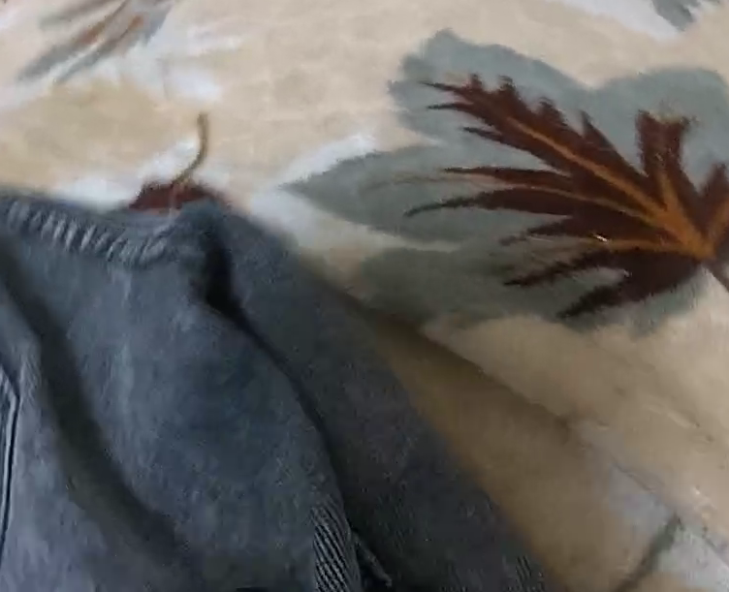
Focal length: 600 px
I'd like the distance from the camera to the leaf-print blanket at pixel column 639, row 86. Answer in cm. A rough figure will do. I'd say 18 cm.
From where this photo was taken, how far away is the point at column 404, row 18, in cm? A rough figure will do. Maybe 21 cm.
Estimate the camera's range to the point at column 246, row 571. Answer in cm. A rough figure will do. About 12 cm.
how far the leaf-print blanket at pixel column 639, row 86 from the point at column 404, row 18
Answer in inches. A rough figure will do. Roughly 4 in.
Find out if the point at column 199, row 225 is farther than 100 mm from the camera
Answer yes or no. Yes
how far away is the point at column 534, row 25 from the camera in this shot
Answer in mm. The depth is 198 mm.
